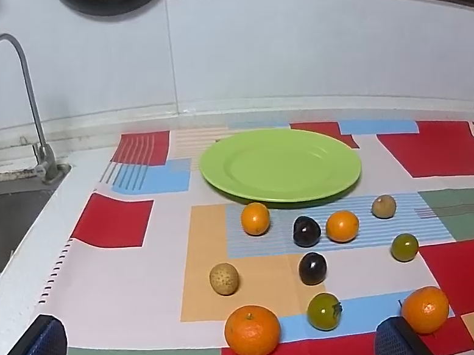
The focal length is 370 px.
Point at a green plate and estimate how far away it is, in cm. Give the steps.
Position in the image: (273, 165)
Edges: (199, 165), (360, 165)
Size in pixels = 360 - 199 = 161 px
Actual size ~ 21.8 cm
Depth = focal length * actual size / size in pixels = 370 * 21.8 / 161 = 50.1 cm
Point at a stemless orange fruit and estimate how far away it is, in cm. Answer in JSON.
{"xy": [426, 305], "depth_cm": 25.1}
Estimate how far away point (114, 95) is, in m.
0.61
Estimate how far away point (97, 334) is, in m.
0.29
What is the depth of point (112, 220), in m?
0.43
